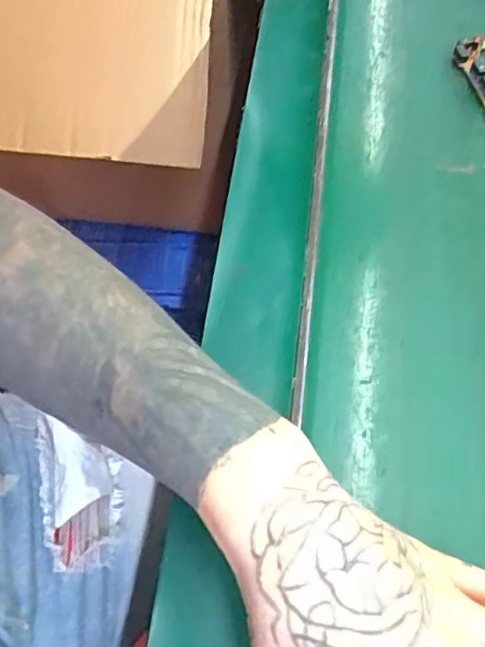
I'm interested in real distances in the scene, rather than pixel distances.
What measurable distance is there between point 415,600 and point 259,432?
8.2 cm

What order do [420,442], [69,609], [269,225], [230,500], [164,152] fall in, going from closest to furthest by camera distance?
[230,500] < [420,442] < [269,225] < [69,609] < [164,152]

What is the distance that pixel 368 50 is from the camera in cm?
45.1

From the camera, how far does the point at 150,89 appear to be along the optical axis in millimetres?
584

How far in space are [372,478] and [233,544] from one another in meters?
0.105

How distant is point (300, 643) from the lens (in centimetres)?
21.2

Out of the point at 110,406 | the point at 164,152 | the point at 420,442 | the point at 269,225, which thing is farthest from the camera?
the point at 164,152

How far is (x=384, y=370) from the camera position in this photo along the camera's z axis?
33.1cm

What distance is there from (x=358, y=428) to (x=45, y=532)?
24.1cm

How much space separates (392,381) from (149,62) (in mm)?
399

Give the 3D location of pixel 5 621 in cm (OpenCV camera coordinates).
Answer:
(-13.8, 17.3, 37.4)

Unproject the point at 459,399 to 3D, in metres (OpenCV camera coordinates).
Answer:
(0.114, 0.040, 0.322)

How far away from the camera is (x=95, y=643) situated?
17.11 inches

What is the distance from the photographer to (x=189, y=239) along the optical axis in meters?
0.860

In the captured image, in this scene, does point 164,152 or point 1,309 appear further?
point 164,152

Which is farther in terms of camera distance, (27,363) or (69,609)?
(69,609)

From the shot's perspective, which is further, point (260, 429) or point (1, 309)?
point (1, 309)

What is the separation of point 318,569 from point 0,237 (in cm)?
19.7

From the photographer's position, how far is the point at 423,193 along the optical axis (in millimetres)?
402

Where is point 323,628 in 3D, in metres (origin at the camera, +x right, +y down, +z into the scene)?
(0.028, 0.103, 0.212)

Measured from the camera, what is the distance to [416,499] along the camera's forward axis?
30.3 centimetres

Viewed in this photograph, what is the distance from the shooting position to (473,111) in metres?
0.428
